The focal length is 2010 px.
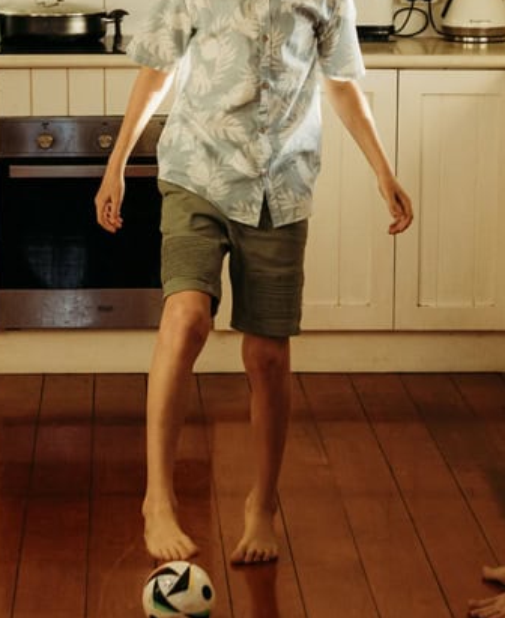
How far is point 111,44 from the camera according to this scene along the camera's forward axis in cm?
577

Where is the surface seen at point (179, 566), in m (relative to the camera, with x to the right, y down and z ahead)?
(-0.14, 0.48, 3.82)

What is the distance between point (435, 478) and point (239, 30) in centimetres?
128

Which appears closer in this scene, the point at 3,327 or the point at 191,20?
the point at 191,20

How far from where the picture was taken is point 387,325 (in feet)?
18.9

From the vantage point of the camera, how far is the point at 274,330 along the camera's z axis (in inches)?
163

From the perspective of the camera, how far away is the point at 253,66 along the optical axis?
4.13 m

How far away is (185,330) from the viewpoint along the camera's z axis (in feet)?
13.6

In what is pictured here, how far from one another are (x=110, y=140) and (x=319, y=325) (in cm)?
80

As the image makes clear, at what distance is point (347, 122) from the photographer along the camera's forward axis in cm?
423

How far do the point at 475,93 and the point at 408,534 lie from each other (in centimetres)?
162

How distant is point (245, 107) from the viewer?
13.6ft

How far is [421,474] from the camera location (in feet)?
15.9

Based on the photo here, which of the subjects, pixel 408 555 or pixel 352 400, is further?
pixel 352 400

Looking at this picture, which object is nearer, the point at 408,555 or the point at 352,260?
the point at 408,555

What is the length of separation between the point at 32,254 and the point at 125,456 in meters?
0.86

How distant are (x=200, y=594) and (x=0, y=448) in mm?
1418

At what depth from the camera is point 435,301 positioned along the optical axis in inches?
226

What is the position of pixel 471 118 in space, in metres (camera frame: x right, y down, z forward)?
(0.61, -0.53, 5.60)

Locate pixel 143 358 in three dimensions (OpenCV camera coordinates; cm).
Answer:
(-31, 14, 580)

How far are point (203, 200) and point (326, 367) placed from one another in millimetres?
1714
